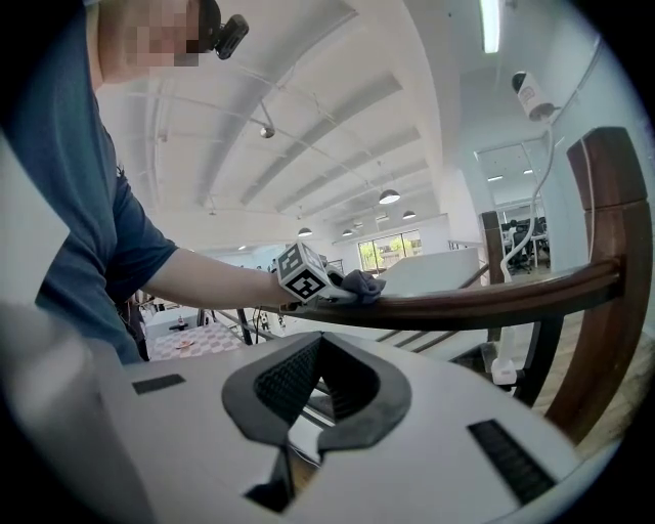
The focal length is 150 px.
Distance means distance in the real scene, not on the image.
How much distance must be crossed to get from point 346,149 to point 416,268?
322.8 centimetres

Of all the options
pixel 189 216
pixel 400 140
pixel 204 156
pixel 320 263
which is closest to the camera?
pixel 320 263

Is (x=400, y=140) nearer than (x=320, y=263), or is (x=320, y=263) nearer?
(x=320, y=263)

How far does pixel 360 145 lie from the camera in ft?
10.361

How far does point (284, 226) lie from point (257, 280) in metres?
5.611

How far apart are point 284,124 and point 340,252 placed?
4681 millimetres

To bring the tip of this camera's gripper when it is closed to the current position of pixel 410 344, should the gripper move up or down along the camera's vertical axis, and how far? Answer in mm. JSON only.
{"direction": "down", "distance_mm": 1063}

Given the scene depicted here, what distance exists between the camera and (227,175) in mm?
3271

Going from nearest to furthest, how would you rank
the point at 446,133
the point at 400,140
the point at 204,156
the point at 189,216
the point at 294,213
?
the point at 446,133
the point at 204,156
the point at 400,140
the point at 189,216
the point at 294,213

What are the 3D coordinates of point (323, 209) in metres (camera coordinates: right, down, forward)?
(-0.126, -1.818, 5.502)

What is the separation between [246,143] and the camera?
250.4 cm

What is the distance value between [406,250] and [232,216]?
652.1 centimetres

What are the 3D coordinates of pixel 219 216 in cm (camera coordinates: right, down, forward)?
(-347.2, -136.9, 430.8)

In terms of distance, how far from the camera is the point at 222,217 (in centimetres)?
436.5

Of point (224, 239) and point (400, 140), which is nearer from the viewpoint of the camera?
point (400, 140)

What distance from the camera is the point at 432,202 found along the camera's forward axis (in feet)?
17.157

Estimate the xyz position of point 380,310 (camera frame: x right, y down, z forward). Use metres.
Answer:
(0.122, 0.120, 0.338)

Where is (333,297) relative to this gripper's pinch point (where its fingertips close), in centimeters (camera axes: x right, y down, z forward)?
(1.9, 2.6, 20.5)

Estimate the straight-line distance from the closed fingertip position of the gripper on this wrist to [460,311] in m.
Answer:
0.287

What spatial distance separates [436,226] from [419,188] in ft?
5.542

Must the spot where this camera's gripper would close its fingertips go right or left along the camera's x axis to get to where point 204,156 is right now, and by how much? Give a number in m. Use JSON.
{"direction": "left", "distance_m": 2.568}

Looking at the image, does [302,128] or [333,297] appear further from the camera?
[302,128]

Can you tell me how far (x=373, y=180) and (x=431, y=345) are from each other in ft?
15.746

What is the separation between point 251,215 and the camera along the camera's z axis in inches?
193.52

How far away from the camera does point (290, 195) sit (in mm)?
5026

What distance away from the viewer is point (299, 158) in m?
3.271

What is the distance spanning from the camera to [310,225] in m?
5.997
